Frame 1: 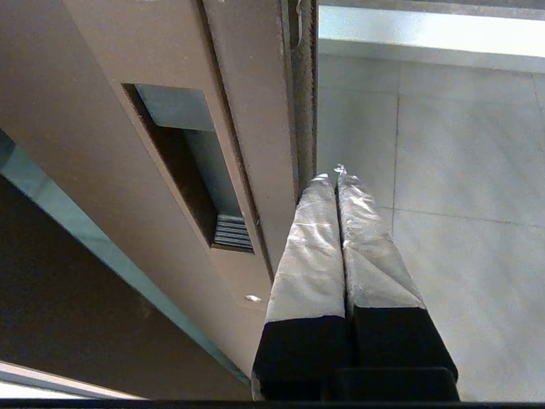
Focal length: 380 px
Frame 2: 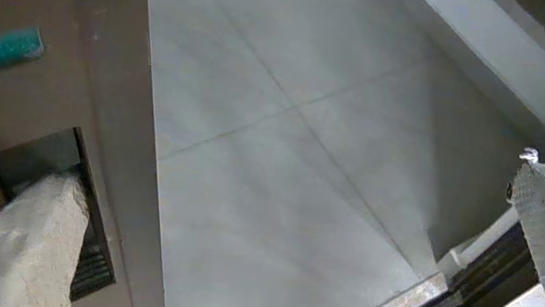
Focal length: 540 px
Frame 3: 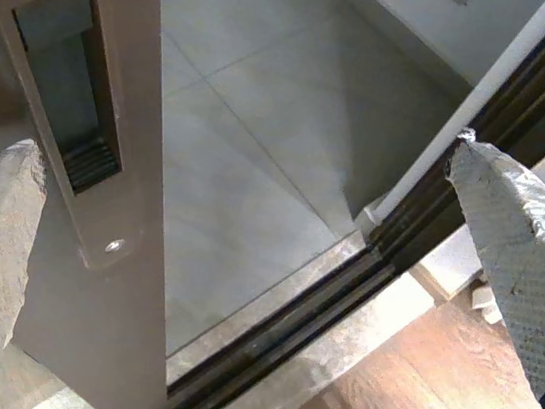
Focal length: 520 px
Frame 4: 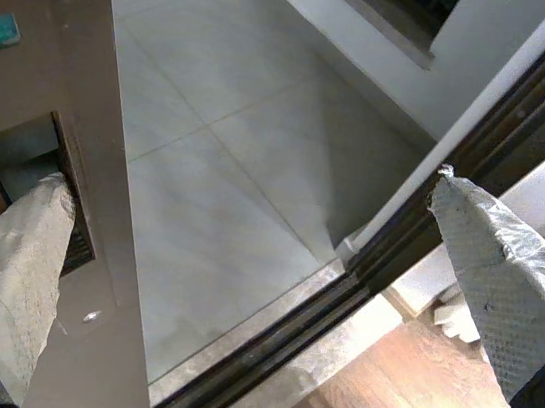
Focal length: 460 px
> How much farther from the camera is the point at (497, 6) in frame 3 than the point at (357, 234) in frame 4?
0.6 ft
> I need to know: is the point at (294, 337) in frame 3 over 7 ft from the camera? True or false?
false
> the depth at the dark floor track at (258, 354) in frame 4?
~3.6 ft
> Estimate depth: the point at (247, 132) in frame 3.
~4.5 ft
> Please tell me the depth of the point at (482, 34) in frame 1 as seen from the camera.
~4.7 ft
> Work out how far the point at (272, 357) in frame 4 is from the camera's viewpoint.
~3.6 ft
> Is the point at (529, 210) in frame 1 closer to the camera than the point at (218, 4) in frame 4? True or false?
true
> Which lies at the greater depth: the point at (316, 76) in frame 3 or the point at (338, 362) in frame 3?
the point at (316, 76) in frame 3
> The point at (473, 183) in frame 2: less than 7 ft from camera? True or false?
true
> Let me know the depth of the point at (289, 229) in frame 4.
~4.4 ft
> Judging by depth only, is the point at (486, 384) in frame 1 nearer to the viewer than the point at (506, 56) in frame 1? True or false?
true
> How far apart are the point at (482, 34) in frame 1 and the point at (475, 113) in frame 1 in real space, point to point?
~1.1 ft
